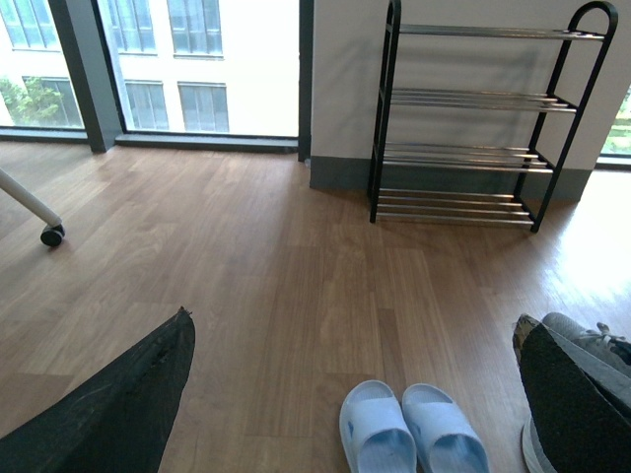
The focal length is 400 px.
How far would I have to move to get from the caster wheel near x=52, y=236 to pixel x=532, y=287 in a straight line?
(A) 80.3 cm
(B) 119.1 cm
=> B
How much farther from the viewer is the caster wheel near x=52, y=236 than pixel x=314, y=426?
(A) 41.0 cm
(B) 20.9 cm
=> A
How far into the scene is pixel x=554, y=284, counting from the camera?
(A) 188.8 cm
(B) 88.8 cm
(C) 401.7 cm
(D) 854.5 cm
=> B
From this vantage point, how far off is pixel x=532, y=287?
(A) 135.5 cm
(B) 87.8 cm
=> B
From this vantage point, how far off is pixel x=85, y=225?
(A) 112.0 cm
(B) 56.3 cm
=> A
